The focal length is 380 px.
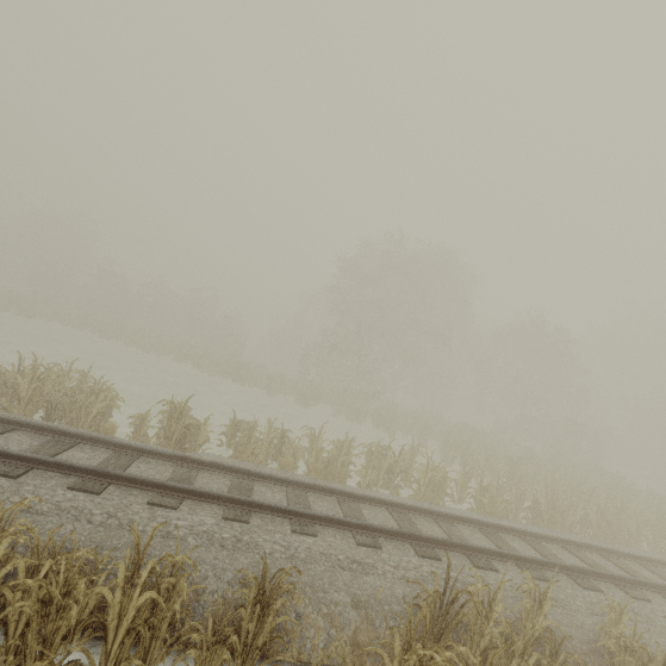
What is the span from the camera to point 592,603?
7.22 meters

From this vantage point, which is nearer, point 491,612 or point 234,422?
point 491,612

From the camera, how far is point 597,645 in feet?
19.0

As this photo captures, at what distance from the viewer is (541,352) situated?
2999cm

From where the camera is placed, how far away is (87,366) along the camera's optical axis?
879 inches

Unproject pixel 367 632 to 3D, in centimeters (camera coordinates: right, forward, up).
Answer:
(49, 529, -416)

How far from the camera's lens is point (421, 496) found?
11355mm

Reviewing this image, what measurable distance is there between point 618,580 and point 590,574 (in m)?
0.76

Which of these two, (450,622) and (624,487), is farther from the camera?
(624,487)

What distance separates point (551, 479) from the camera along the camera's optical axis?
53.9ft

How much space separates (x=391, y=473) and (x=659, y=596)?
7.03 m

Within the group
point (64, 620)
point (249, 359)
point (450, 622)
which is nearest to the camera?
point (64, 620)

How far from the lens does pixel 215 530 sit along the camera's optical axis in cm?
619

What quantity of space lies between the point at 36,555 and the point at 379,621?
14.3 feet

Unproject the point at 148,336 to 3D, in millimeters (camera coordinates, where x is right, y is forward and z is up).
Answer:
(-14969, 31410, -324)

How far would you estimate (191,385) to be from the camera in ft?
80.4

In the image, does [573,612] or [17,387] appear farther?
[17,387]

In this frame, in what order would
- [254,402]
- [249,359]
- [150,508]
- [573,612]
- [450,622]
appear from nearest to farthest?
[450,622] → [150,508] → [573,612] → [254,402] → [249,359]
